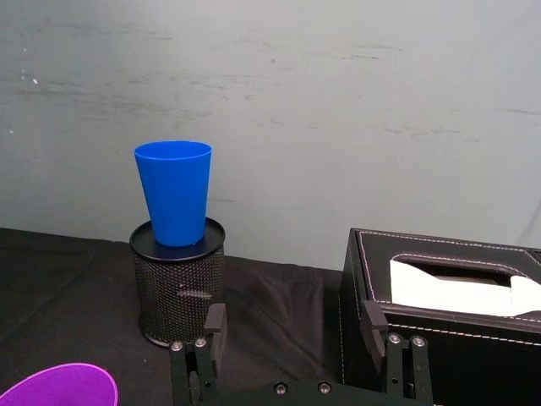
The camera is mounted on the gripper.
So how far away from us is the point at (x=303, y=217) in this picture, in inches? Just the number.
29.4
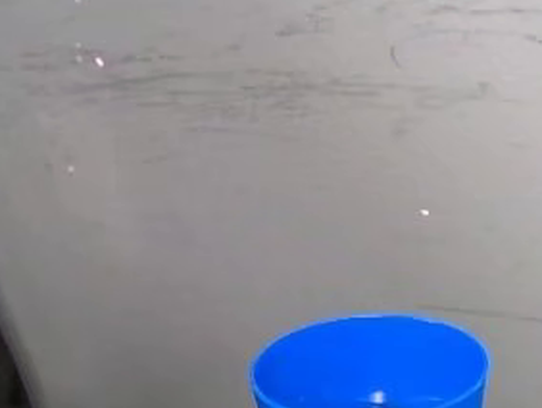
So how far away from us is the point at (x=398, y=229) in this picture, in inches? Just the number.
25.7
